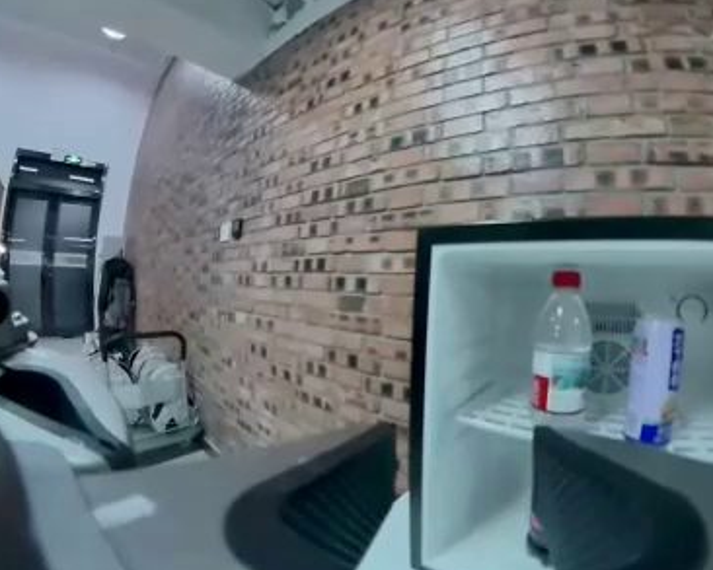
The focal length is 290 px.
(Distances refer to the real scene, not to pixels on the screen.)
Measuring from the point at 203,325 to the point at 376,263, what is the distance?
1459 millimetres

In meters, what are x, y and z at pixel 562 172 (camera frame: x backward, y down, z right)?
(-0.506, -0.256, 0.428)

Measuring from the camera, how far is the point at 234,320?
1.523m

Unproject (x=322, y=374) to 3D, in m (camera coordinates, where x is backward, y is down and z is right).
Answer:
(-1.038, 0.308, -0.126)

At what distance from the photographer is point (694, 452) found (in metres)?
0.130

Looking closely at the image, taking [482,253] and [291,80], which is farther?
[291,80]

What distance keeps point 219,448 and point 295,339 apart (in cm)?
128.3

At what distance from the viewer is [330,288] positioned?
1.008 meters

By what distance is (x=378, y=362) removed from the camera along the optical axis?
33.67 inches

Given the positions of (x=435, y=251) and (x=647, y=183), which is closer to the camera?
(x=435, y=251)

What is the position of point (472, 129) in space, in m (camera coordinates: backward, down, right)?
(-0.664, -0.409, 0.275)

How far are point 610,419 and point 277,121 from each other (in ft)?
5.263

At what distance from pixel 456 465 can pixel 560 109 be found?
0.754 metres

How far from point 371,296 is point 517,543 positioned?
698 mm

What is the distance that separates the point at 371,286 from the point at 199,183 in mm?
1819

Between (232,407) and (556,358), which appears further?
(232,407)

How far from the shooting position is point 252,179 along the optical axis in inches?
57.59

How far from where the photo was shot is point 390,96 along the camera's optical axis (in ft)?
2.848

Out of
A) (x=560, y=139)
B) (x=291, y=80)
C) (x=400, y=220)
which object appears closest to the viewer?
(x=560, y=139)

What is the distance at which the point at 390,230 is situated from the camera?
835 millimetres

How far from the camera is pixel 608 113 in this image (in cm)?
42.6

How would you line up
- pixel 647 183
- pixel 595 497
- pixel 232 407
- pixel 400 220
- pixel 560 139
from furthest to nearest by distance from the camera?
pixel 232 407
pixel 400 220
pixel 560 139
pixel 647 183
pixel 595 497

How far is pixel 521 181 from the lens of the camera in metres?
0.573
